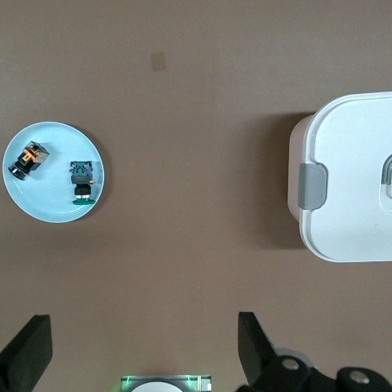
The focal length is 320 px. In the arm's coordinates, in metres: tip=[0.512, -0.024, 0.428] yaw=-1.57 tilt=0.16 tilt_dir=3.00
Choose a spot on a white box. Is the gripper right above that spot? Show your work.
White box: at (360, 175)
Where the gripper would land: (166, 175)
Error right in the image ≈ 0.267 m
Error up in the image ≈ 0.024 m
Image right, in the arm's axes = (cos(yaw), sin(yaw)) = (cos(-1.57), sin(-1.57)) = (0.001, -1.000)
Image up, in the arm's axes = (-sin(yaw), cos(yaw)) = (1.000, 0.001)
Move = error right × image right + error up × image up = 0.267 × (0.001, -1.000) + 0.024 × (1.000, 0.001) = (0.024, -0.267) m
Goal = tip + move = (0.512, -0.024) + (0.024, -0.267) = (0.536, -0.291) m
Distance to move = √(0.024² + (-0.267)²) = 0.268 m
Lined up (within 0.02 m)? 0.268 ≥ 0.02, so no
